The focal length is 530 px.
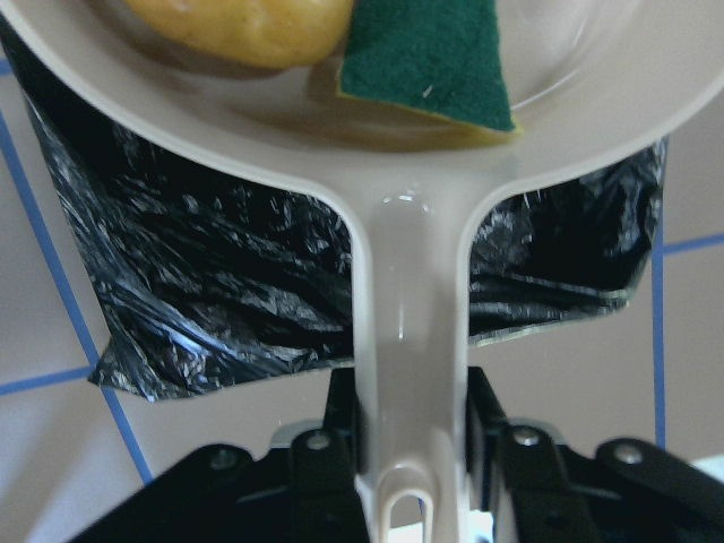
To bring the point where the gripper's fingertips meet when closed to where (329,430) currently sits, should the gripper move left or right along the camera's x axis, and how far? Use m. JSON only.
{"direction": "left", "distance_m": 0.021}

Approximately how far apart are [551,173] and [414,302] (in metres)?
0.051

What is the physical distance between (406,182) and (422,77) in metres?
0.054

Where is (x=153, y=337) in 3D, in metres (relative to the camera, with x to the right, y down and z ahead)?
(-0.131, 0.040, 0.317)

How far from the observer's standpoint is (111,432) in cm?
43.9

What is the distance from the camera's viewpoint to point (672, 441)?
498 mm

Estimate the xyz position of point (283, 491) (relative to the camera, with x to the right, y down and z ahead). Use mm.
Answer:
(-16, 41, 98)

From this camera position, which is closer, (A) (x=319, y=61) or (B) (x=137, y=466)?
(A) (x=319, y=61)

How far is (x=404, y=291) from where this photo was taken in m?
0.139

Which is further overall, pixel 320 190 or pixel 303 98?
pixel 303 98

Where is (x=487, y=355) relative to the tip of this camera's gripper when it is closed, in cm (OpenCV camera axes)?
(8.8, 3.5, 29.5)

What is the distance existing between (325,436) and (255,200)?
218 mm

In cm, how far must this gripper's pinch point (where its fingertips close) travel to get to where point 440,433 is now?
2.1

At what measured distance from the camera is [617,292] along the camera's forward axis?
0.336m

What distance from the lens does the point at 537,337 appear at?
0.454m

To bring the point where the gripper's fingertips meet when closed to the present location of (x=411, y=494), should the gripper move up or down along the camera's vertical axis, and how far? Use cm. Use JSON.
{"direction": "down", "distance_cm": 2.3}

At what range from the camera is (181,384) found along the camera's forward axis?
12.99 inches

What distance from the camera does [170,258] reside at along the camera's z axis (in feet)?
1.013

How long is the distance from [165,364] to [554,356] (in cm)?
31.8

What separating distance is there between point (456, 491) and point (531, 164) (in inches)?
3.65

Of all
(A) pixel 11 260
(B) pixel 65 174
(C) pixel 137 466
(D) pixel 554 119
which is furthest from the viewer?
(C) pixel 137 466

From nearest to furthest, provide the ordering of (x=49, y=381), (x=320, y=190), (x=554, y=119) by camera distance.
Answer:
(x=320, y=190), (x=554, y=119), (x=49, y=381)

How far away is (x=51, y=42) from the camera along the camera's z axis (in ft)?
0.412

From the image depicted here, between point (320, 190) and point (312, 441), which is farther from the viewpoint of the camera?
point (320, 190)

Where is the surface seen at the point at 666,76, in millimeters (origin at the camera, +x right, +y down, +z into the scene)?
(87, -57, 156)

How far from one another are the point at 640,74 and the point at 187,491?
0.172m

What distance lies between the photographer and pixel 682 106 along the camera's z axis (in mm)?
141
